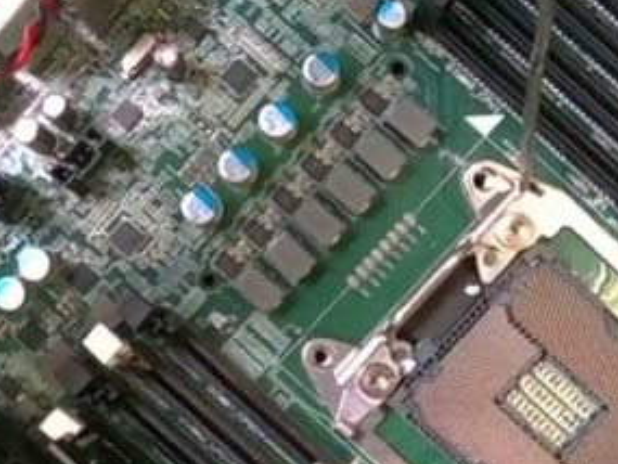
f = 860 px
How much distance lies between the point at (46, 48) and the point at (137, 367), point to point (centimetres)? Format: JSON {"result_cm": 7.9}
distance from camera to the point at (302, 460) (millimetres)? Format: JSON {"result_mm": 198}
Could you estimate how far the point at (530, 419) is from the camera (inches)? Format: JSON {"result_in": 8.0}
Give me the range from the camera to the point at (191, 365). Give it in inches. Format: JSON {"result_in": 8.0}
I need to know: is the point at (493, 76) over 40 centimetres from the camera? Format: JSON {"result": false}
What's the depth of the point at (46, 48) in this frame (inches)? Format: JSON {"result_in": 8.1}
